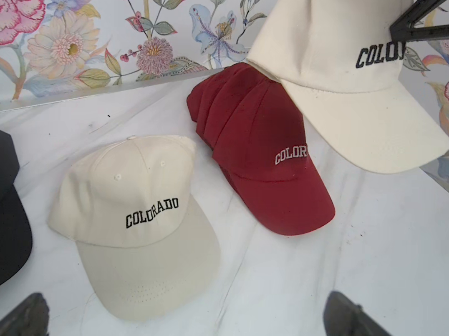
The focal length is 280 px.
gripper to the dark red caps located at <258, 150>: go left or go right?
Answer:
right
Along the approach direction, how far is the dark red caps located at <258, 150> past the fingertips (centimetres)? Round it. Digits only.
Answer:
32
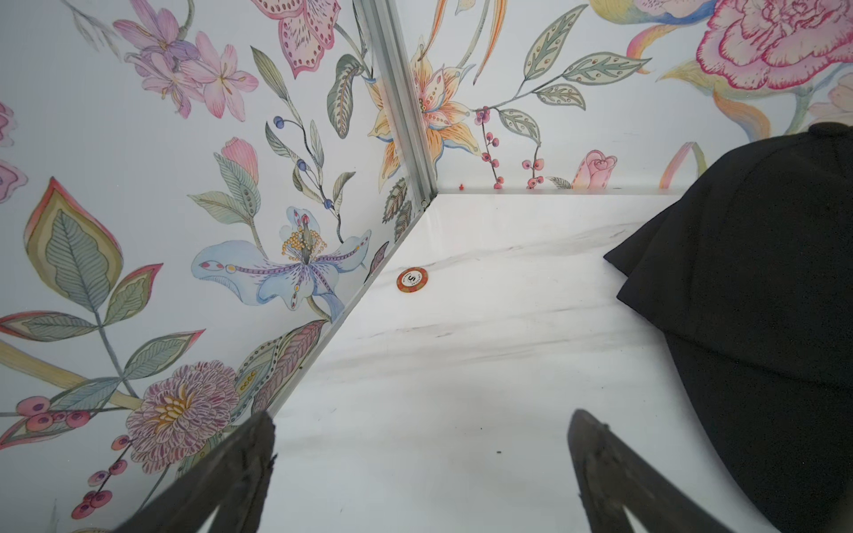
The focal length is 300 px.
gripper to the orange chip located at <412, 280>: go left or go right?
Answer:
left
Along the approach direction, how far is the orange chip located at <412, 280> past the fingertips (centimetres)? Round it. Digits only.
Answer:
25
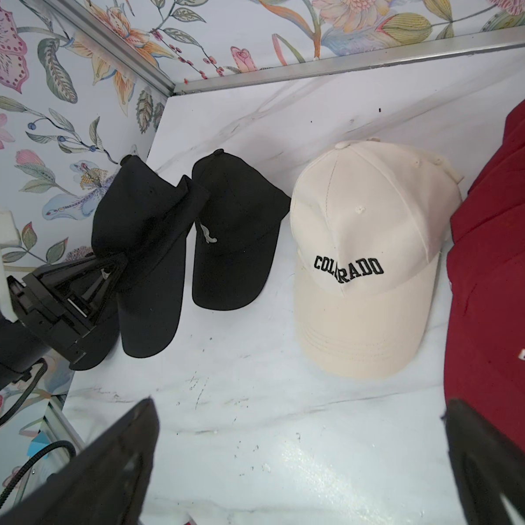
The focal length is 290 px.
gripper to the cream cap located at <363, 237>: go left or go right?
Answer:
right
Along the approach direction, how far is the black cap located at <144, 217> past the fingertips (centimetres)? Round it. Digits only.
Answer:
23
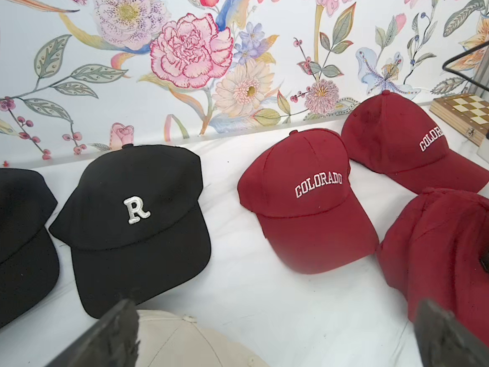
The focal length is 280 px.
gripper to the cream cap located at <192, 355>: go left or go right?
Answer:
left
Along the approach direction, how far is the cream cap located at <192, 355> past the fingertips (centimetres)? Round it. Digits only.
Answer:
7
